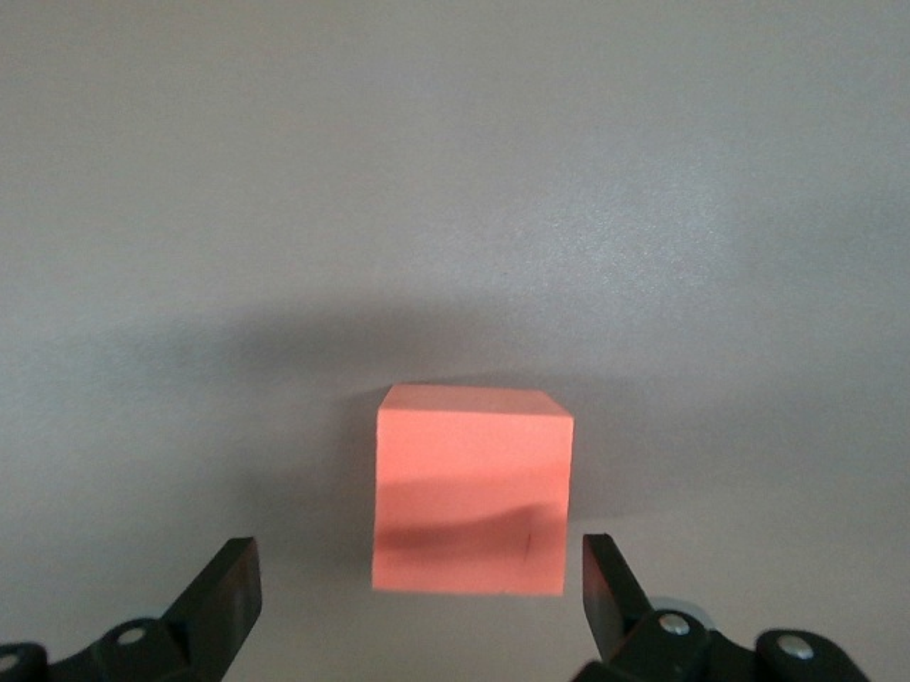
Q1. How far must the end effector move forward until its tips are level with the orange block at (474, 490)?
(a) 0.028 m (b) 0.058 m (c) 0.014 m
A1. (c) 0.014 m

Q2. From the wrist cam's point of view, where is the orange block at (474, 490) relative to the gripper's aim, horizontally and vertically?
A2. 0.016 m to the right, 0.011 m up

